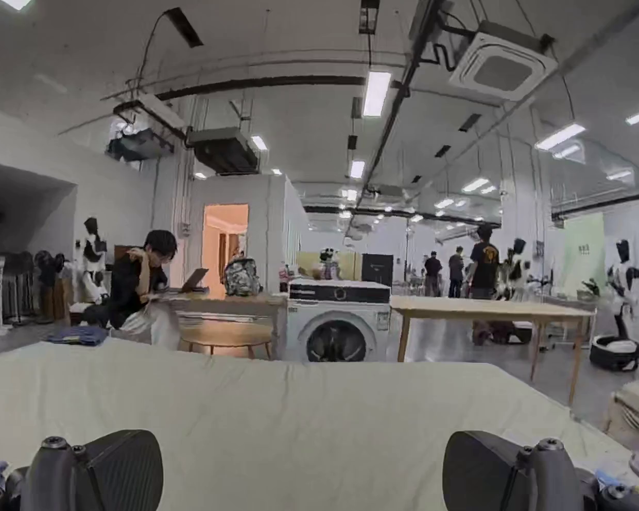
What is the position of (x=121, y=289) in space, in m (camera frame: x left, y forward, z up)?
(1.356, 1.696, -0.195)

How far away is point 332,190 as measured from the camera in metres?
8.98

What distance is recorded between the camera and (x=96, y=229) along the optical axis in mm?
3319

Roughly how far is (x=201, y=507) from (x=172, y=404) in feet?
1.25

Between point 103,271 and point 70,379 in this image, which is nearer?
point 70,379

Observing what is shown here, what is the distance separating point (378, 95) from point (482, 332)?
385.7cm

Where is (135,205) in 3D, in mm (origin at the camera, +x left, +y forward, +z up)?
(4023, 5608, 1228)

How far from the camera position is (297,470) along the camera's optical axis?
17.21 inches

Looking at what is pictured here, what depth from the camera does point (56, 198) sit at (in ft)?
12.97

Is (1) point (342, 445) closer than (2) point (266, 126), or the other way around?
(1) point (342, 445)

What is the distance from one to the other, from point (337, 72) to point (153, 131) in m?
3.96

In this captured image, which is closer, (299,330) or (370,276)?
(299,330)

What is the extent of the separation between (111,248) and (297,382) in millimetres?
5677

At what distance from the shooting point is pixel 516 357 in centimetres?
311.0

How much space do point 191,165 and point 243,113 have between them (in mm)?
2260

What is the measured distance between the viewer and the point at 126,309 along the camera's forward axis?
1.74 metres

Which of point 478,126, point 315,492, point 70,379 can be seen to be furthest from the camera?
point 478,126

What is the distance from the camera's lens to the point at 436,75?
5.49 metres

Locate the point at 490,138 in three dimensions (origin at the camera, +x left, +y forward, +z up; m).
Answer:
(-4.455, 6.536, 3.169)

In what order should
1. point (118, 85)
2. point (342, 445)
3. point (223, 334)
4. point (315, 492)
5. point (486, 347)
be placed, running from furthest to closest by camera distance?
point (118, 85) → point (486, 347) → point (223, 334) → point (342, 445) → point (315, 492)

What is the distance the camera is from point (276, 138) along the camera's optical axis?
885.5 centimetres

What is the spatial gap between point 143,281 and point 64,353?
3.156 ft

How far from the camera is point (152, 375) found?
79.3cm
